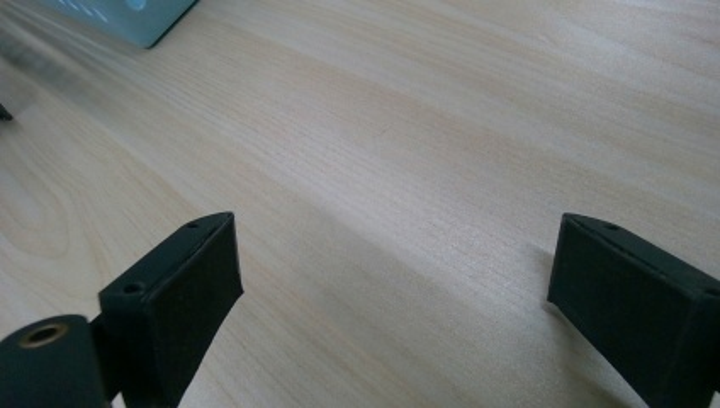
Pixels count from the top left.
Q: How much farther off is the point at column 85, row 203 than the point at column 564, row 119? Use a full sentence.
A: From the camera, the point at column 85, row 203 is more distant than the point at column 564, row 119 by 4 centimetres.
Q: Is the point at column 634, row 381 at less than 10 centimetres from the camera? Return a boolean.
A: True
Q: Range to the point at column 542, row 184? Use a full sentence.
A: Relative to the camera, the point at column 542, row 184 sits at a depth of 12 centimetres.
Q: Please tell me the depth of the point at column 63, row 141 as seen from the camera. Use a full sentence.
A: Seen from the camera, the point at column 63, row 141 lies at a depth of 18 centimetres.
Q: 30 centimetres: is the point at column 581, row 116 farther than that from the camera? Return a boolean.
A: False
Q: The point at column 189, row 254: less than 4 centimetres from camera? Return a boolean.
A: False
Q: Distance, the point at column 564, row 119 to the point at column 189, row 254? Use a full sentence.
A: The estimated distance from the point at column 189, row 254 to the point at column 564, row 119 is 12 centimetres.
